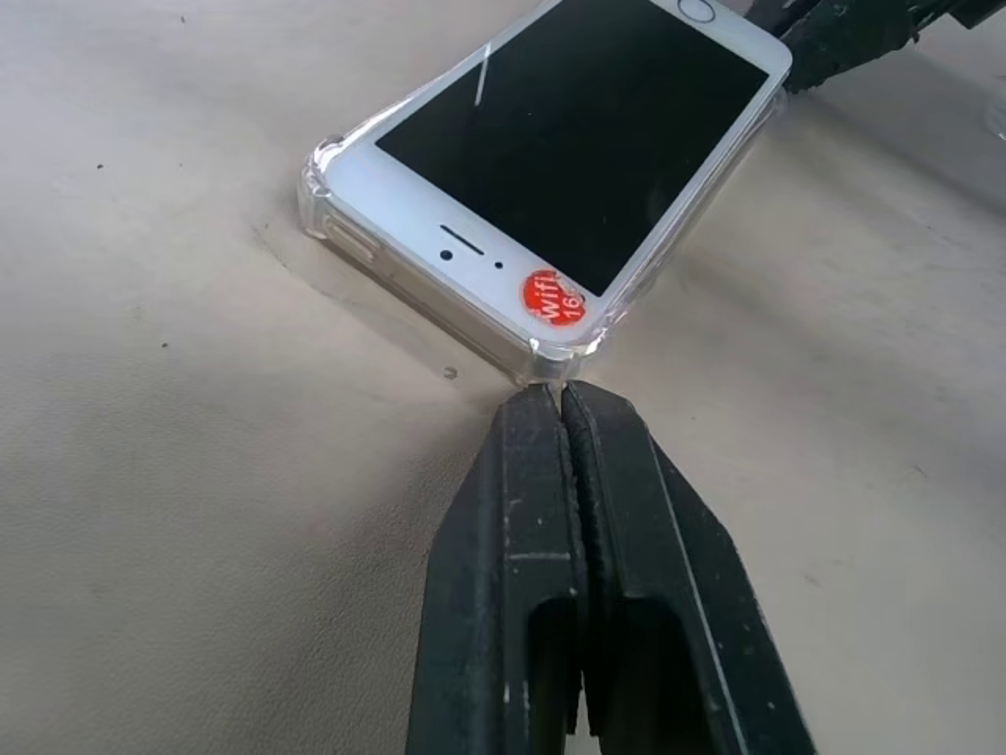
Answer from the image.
<question>If you measured straight from the phone at column 519, row 195 to the round red sticker at column 554, row 299 with a ruler, what would you get?</question>
<answer>roughly 23mm</answer>
<question>How wide is the round red sticker, so I know how far to open the claw?</question>
<answer>roughly 11mm</answer>
<question>What's the distance to the phone from the camera position?</question>
<answer>roughly 114mm</answer>
<question>Compute the depth of the round red sticker in camera coordinates.</question>
<answer>roughly 105mm</answer>
